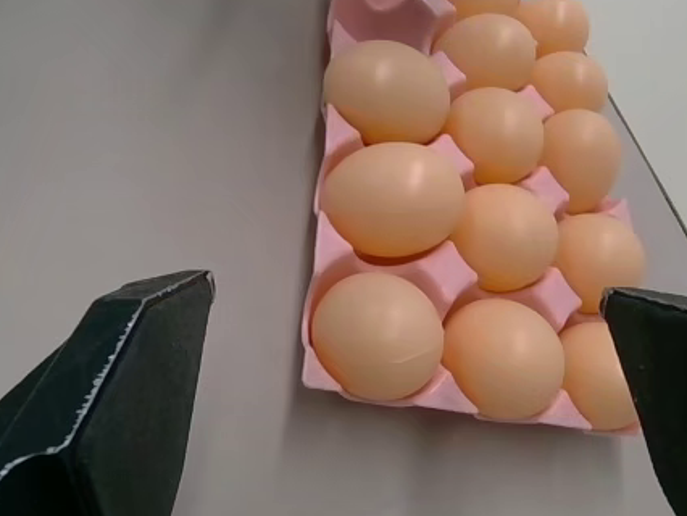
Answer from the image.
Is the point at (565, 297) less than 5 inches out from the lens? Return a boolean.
False
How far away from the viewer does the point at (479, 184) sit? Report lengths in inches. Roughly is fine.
10 inches.
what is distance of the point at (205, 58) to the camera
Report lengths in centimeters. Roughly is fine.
26 centimeters.
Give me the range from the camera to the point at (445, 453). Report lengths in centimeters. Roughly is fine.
21 centimeters.
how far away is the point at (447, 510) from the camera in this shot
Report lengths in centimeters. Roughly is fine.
20 centimeters.
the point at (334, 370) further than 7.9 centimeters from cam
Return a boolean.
True
